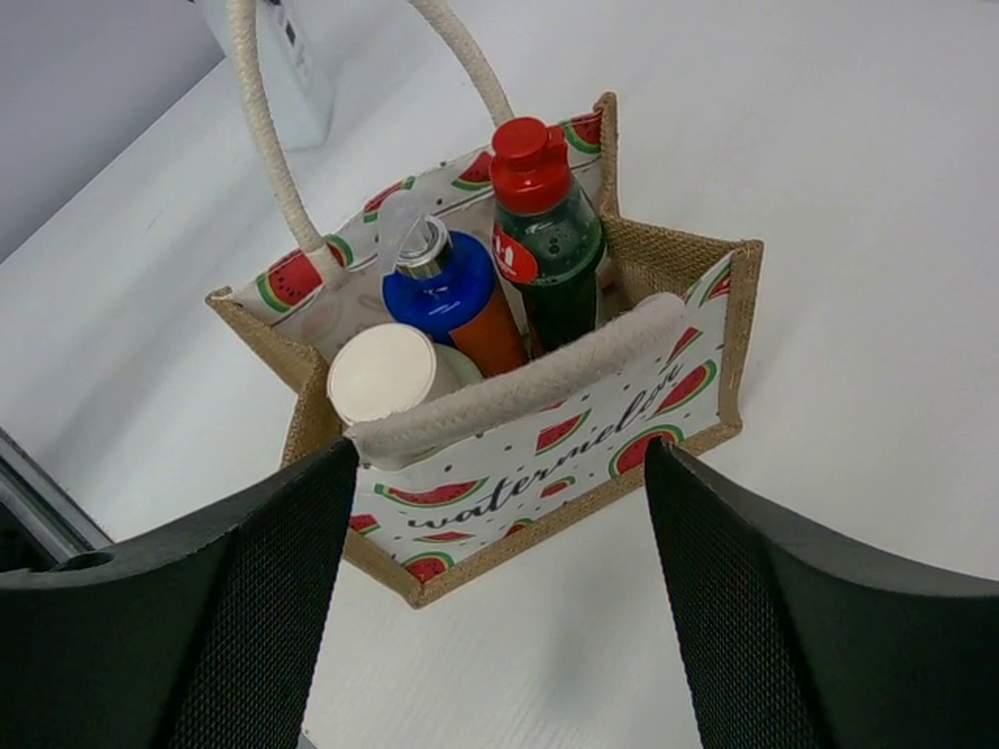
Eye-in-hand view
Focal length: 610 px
> In which direction and by how much should the end effector translate sideways to align with the red cap? No need to be exact.
1 centimeter right
> Where is the bag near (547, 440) left-right relative to the gripper fingers, and how far? No need to be exact.
2 centimeters right
